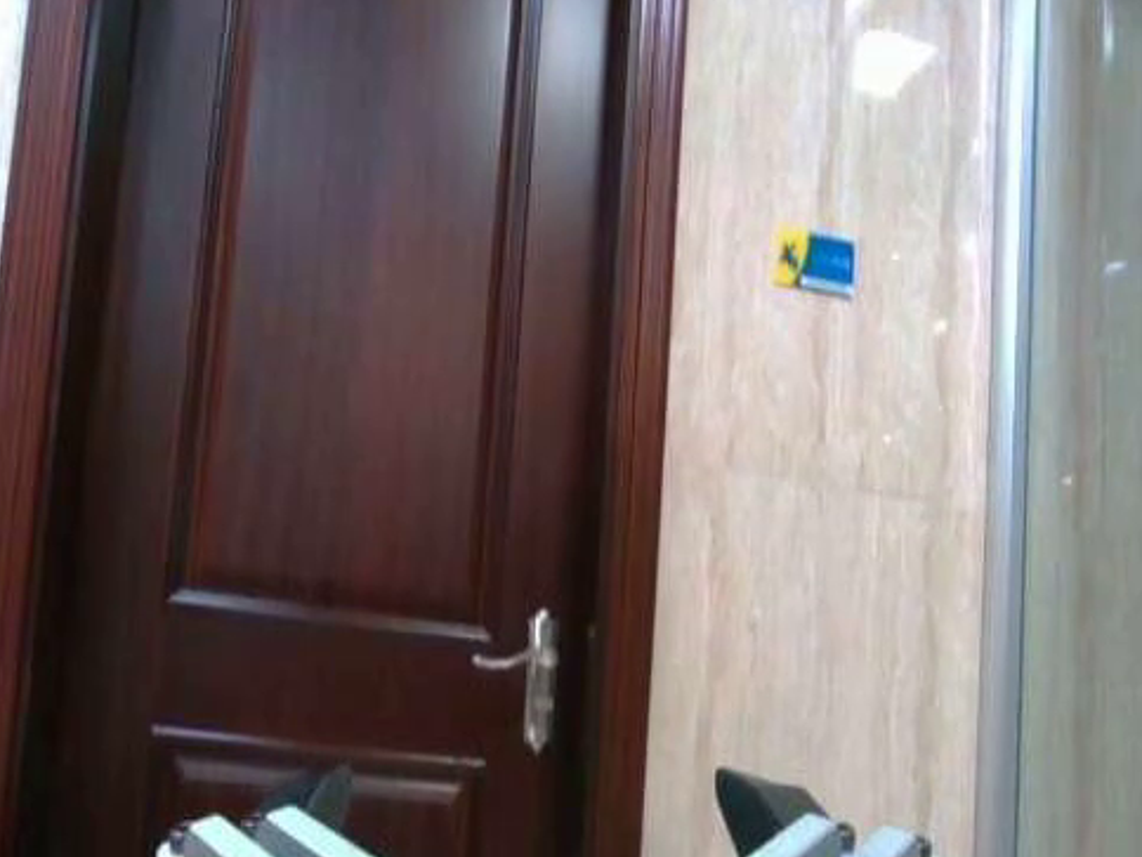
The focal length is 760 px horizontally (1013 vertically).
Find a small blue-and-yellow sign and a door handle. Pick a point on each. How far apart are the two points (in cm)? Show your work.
Small blue-and-yellow sign: pixel (812, 263), depth ≈ 108.1 cm
Door handle: pixel (541, 655), depth ≈ 106.1 cm
Offset in the image plane ≈ 57.1 cm
Depth offset = 108.1 - 106.1 = 2.0 cm
Distance = √(offset in the image plane² + depth offset²) = √(57.1² + 2.0²) = 57.1 cm
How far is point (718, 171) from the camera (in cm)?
106.2
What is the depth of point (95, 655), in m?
0.963
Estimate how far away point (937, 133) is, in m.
1.134
